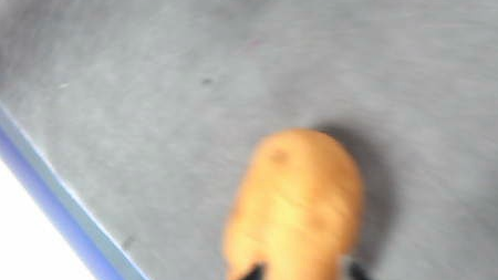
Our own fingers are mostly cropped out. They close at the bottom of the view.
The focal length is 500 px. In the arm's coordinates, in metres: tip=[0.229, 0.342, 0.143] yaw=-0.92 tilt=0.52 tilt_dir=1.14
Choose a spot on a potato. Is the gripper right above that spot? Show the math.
Potato: pixel (294, 218)
Spot straight below the gripper: (370, 249)
Offset right in the image ≈ -0.026 m
Offset up in the image ≈ 0.015 m
Image right, in the arm's axes = (cos(yaw), sin(yaw)) = (cos(-0.92), sin(-0.92)) = (0.606, -0.796)
Image up, in the arm's axes = (-sin(yaw), cos(yaw)) = (0.796, 0.606)
Move = offset right · image right + offset up · image up = -0.026 · (0.606, -0.796) + 0.015 · (0.796, 0.606) = (-0.004, 0.030) m
Target = tip + move = (0.229, 0.342) + (-0.004, 0.030) = (0.225, 0.372) m
Length of the move = √((-0.004)² + 0.030²) = 0.030 m
Lined up (within 0.02 m)? 0.030 ≥ 0.02, so no
